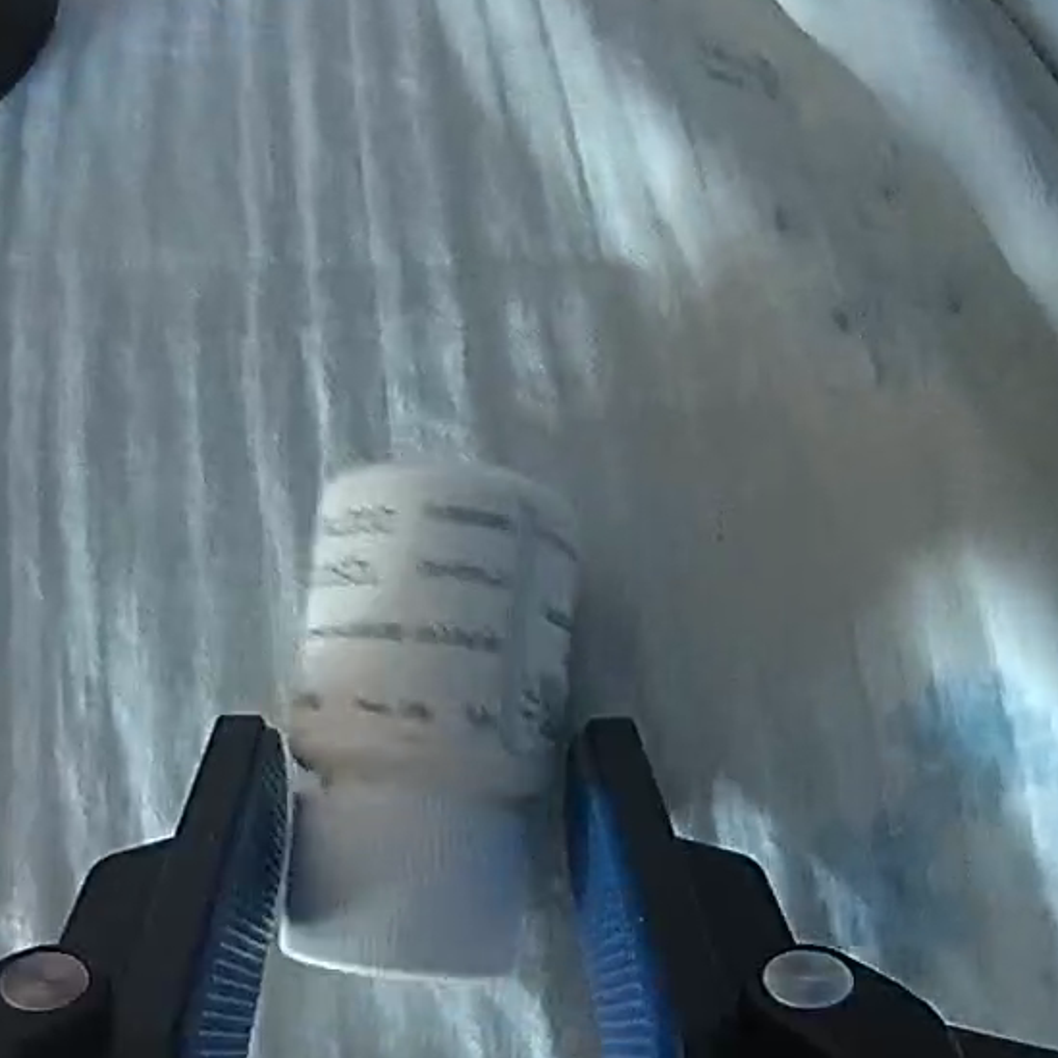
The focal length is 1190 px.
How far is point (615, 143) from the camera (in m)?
0.164
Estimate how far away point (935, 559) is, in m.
0.134
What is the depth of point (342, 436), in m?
0.151
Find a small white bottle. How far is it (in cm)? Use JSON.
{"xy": [436, 648], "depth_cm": 11.8}
